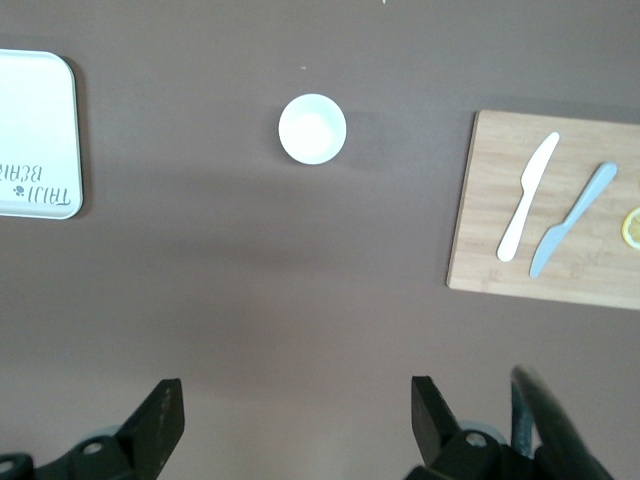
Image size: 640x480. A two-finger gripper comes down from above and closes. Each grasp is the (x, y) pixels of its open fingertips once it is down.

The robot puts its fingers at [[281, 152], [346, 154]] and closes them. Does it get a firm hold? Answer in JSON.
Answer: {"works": true}

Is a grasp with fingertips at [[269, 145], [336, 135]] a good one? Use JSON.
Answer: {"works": false, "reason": "finger_hits_object"}

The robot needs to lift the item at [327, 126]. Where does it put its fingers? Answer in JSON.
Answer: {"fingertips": [[278, 118], [350, 121]]}

